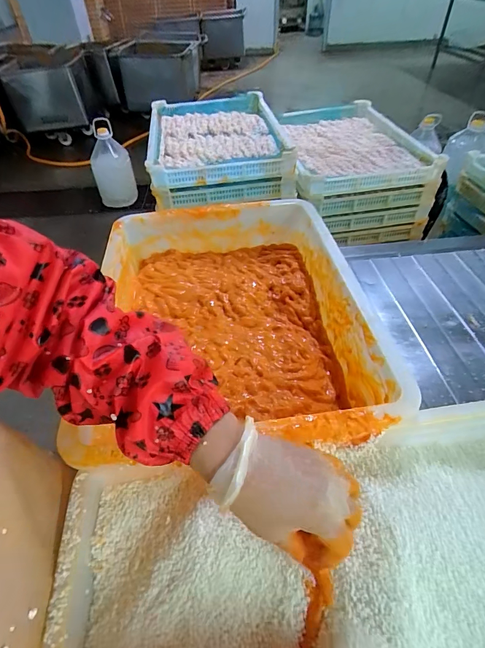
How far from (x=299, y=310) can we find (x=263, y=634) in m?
0.442

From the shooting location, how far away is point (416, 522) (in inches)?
12.78

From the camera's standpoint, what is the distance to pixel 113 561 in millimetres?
342

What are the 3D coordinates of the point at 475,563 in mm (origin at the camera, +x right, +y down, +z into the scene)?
(198, 203, 307)

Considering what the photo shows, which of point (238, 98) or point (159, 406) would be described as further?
point (238, 98)

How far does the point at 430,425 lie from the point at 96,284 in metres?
0.363

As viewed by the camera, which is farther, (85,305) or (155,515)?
(155,515)

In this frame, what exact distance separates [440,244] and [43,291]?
0.869m

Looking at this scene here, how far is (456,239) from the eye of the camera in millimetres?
883

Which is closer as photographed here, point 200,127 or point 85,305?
point 85,305

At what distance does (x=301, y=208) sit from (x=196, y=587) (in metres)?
0.616

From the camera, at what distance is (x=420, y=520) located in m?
0.326

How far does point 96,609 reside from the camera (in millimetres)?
318

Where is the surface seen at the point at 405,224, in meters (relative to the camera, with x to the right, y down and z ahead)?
(0.502, -0.305, 1.110)

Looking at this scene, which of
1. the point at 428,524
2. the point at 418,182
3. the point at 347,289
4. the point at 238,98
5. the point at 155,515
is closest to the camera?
the point at 428,524

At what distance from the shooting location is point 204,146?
1.050m

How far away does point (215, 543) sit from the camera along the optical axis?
0.328 meters

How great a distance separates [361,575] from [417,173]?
1.005 meters

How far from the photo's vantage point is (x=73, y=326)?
0.914ft

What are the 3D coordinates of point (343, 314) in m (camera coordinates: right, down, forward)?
(0.150, -0.014, 0.535)

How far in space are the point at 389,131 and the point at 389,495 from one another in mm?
1326

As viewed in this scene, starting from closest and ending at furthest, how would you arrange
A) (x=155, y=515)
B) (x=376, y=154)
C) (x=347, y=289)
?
(x=155, y=515) → (x=347, y=289) → (x=376, y=154)

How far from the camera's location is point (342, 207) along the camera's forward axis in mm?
1023
